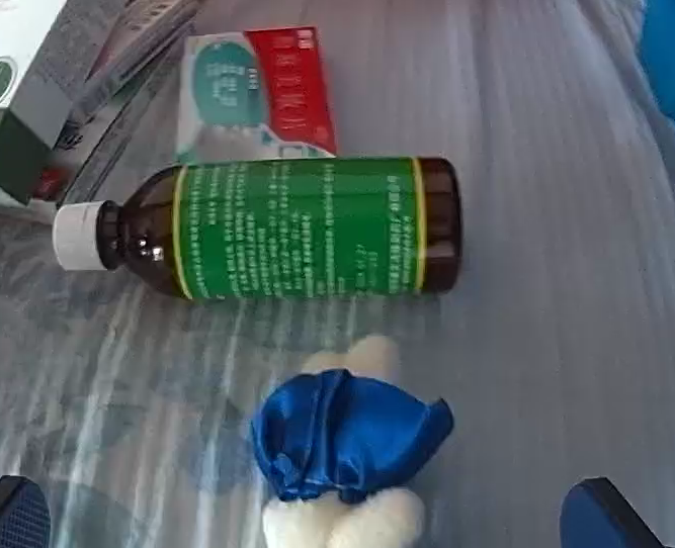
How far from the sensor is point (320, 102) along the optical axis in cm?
27.5

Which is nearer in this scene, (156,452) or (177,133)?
(156,452)

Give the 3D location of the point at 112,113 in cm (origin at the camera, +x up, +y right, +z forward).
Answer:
(7.5, -10.3, 27.0)

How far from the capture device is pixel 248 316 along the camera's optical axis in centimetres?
23.4

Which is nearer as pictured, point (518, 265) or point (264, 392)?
point (264, 392)

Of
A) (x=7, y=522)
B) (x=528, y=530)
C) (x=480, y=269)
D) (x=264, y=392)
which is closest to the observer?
(x=7, y=522)

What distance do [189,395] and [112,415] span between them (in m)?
0.030

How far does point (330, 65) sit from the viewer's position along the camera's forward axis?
31.6cm

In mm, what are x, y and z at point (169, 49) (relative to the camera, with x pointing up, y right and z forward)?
(115, -84, 295)

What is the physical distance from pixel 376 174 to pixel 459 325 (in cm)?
6.6

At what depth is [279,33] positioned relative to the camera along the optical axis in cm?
30.5

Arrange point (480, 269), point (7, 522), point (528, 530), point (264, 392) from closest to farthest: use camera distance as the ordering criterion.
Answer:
1. point (7, 522)
2. point (528, 530)
3. point (264, 392)
4. point (480, 269)

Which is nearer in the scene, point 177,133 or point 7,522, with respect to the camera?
point 7,522

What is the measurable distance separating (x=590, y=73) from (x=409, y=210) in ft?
0.615

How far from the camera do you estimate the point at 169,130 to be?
28.0 centimetres

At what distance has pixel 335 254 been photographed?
20.1 cm

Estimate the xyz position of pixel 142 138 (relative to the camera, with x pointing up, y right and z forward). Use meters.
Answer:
(0.063, -0.089, 0.274)

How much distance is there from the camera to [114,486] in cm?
19.7

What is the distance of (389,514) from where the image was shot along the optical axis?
154mm

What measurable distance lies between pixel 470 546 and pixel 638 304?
0.392 feet

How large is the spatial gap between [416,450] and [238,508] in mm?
69

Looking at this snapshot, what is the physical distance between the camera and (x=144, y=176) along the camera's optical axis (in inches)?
10.46

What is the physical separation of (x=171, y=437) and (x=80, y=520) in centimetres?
4.4
